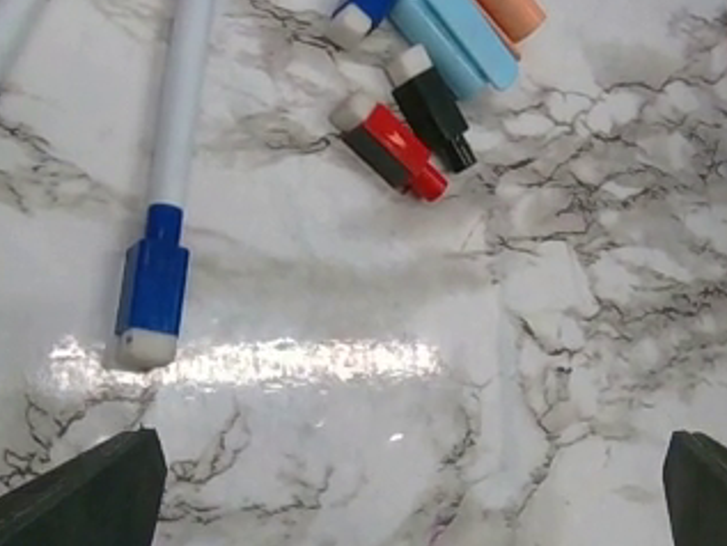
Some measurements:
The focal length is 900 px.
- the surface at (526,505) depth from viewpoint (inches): 11.3
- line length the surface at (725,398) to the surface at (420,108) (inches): 7.0
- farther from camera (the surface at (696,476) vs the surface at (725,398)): surface at (725,398)
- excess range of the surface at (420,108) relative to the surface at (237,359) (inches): 1.7
